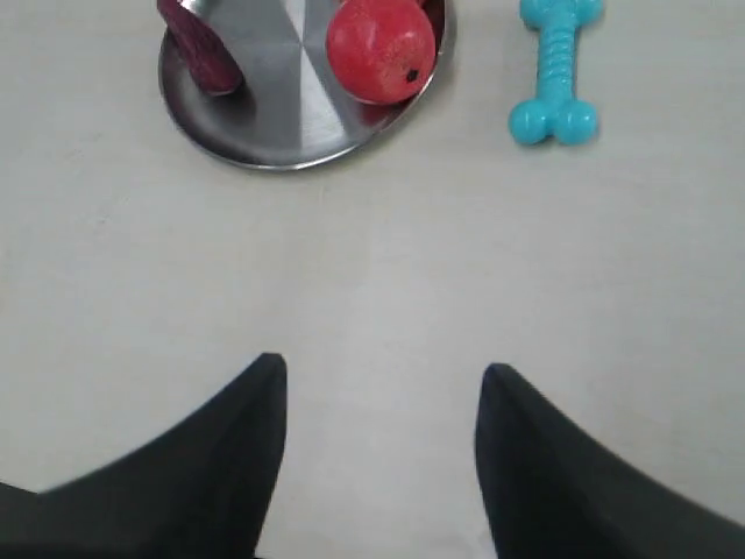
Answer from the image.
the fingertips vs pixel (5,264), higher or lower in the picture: lower
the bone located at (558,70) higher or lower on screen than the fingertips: higher
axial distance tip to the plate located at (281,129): 39 cm
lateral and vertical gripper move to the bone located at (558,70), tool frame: right by 14 cm; up by 5 cm
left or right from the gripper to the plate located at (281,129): left
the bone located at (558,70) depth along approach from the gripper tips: 33 cm
